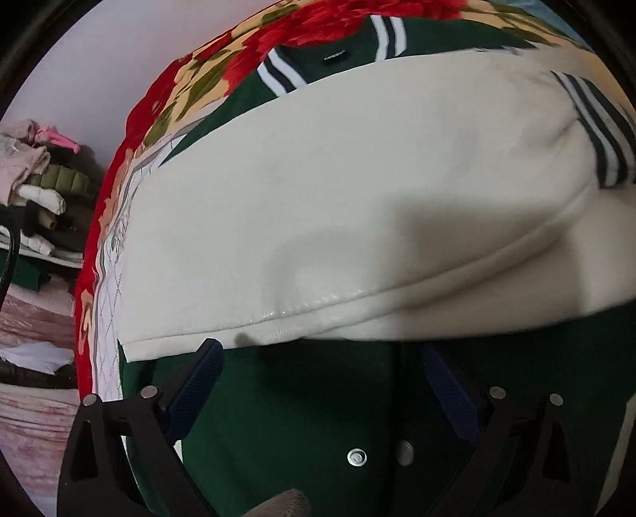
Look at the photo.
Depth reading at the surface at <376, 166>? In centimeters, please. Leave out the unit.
11.0
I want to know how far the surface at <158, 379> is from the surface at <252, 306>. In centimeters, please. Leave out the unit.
12.3
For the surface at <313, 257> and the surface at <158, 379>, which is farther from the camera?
surface at <158, 379>
